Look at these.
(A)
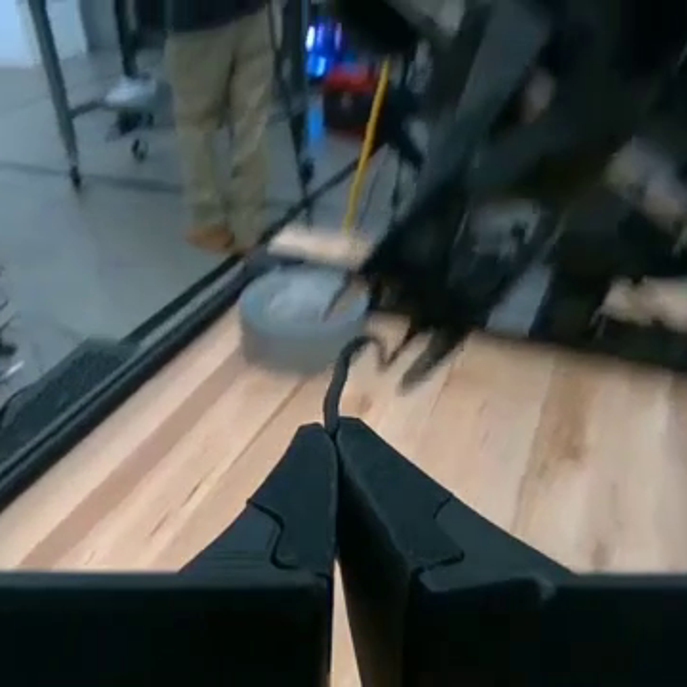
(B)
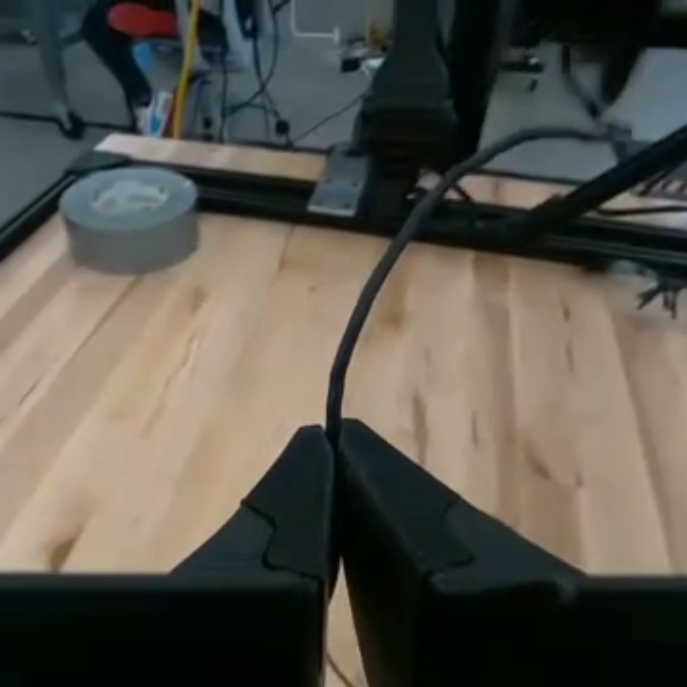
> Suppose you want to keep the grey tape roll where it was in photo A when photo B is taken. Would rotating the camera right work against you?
yes
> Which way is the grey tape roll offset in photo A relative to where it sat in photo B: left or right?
right
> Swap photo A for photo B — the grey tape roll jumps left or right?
left
